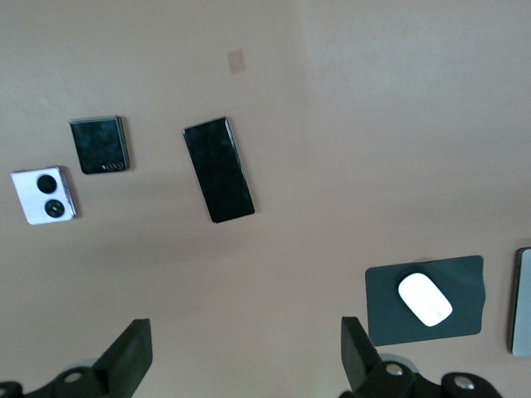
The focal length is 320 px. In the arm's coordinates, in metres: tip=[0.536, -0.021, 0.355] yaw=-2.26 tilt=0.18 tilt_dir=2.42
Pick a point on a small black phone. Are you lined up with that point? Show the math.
Small black phone: at (209, 140)
Going straight down, the gripper lands at: (262, 181)
Offset right in the picture ~ -0.080 m
Offset up in the picture ~ 0.067 m
Picture right, in the arm's axes = (cos(yaw), sin(yaw)) = (cos(-2.26), sin(-2.26)) = (-0.636, -0.772)
Picture up, in the arm's axes = (-sin(yaw), cos(yaw)) = (0.772, -0.636)
Move = offset right * picture right + offset up * picture up = -0.080 * (-0.636, -0.772) + 0.067 * (0.772, -0.636) = (0.103, 0.019) m
Goal = tip + move = (0.536, -0.021) + (0.103, 0.019) = (0.639, -0.002) m
Length of the move = sqrt(0.103**2 + 0.019**2) = 0.105 m
Lined up (within 0.02 m)? 0.105 >= 0.02, so no
